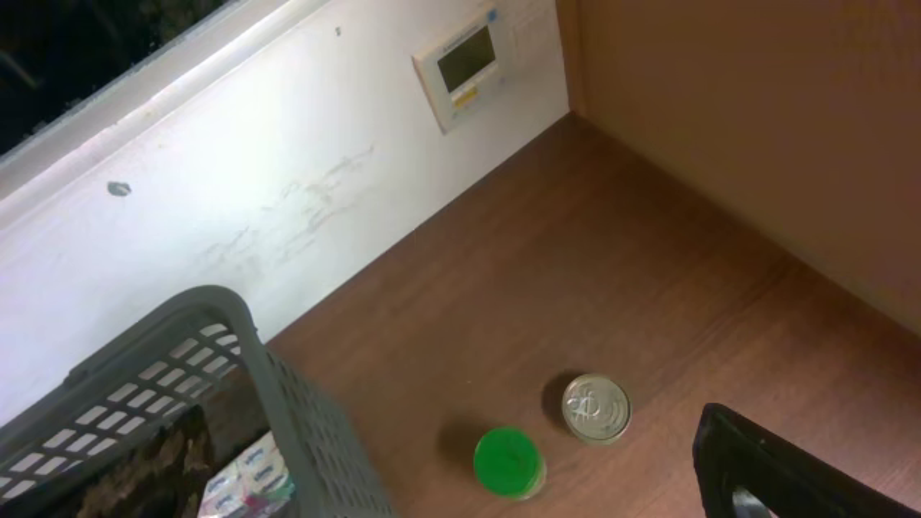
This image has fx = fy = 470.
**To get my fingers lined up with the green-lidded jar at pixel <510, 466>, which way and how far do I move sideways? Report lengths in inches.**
Right by 2.1in

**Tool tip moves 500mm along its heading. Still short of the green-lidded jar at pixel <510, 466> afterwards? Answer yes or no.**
No

